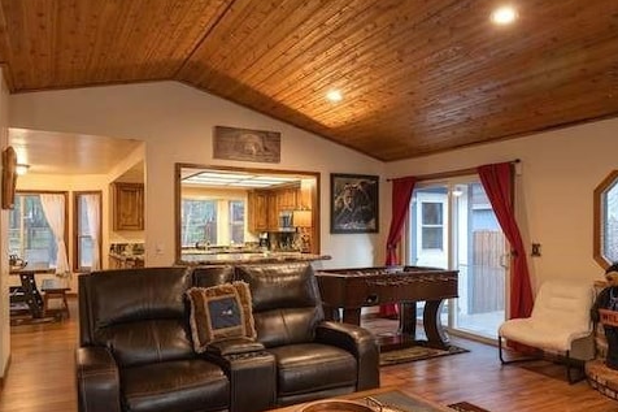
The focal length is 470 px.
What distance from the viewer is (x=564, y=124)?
16.2 ft

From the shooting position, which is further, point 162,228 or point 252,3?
point 162,228

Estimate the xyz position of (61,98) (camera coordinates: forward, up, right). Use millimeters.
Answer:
(5187, 1178, -2717)

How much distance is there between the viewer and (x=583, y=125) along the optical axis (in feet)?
15.8

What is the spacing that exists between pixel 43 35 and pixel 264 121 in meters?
3.09

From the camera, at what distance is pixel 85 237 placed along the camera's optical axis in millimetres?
9181

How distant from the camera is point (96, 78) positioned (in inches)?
202

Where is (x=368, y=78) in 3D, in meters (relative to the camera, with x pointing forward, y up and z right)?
(4.76, 1.24, 0.58)

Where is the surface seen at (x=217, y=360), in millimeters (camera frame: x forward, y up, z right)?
(2985, -996, -590)

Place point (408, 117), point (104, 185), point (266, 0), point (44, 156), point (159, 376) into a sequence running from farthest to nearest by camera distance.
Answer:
1. point (104, 185)
2. point (44, 156)
3. point (408, 117)
4. point (266, 0)
5. point (159, 376)

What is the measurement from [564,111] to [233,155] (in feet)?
12.3

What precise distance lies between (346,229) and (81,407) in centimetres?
500

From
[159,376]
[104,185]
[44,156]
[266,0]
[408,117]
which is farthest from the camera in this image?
[104,185]

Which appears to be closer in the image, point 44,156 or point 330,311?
point 330,311

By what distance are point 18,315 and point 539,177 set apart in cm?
758

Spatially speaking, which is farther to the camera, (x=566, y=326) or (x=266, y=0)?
(x=566, y=326)

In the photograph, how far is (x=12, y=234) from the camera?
8877 millimetres

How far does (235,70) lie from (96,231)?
5.57m

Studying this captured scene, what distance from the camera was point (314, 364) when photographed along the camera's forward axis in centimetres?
316

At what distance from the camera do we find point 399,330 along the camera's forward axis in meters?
5.93

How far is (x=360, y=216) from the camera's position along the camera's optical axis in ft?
23.6

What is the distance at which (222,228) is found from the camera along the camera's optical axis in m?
10.3

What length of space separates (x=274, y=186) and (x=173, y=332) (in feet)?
21.4
